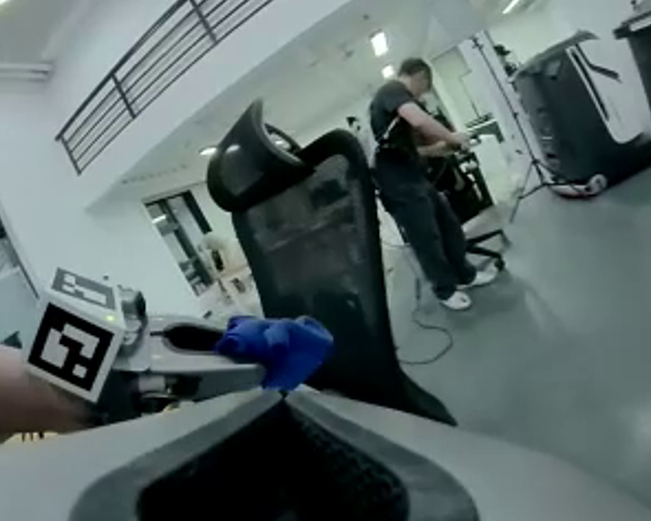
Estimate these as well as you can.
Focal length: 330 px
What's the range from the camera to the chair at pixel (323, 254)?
Approximately 0.60 meters.

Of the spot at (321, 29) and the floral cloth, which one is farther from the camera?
Floral cloth not visible.

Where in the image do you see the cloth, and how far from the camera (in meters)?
(276, 341), 0.28 meters

